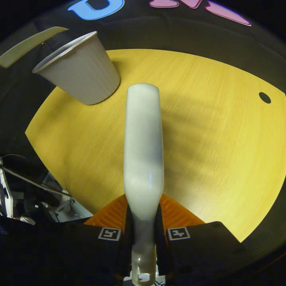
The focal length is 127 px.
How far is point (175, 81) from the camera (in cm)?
27.0
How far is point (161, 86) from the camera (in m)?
0.276
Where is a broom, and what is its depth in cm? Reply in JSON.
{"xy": [143, 139], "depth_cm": 9.6}
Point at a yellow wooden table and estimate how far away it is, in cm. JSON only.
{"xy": [223, 139], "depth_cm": 22.6}
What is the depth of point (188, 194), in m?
0.226
